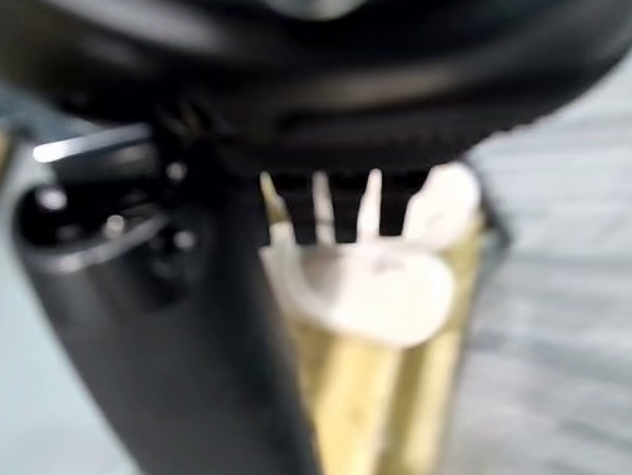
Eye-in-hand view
camera range to the point at (x=283, y=120): 5.5 cm
3D dist the point at (x=283, y=120) to the point at (x=189, y=470): 7.5 cm
the point at (x=262, y=179) depth beyond the point at (x=403, y=163): 2.4 cm
the point at (x=610, y=83) distance from lens: 60.3 cm
which farther the point at (x=386, y=174) vs the point at (x=189, y=470): The point at (x=386, y=174)
distance from camera to the point at (x=184, y=421): 7.4 cm
the point at (x=262, y=179)–the point at (x=403, y=163) distance: 3.8 cm
the point at (x=184, y=421) → the point at (x=386, y=174) length: 7.7 cm
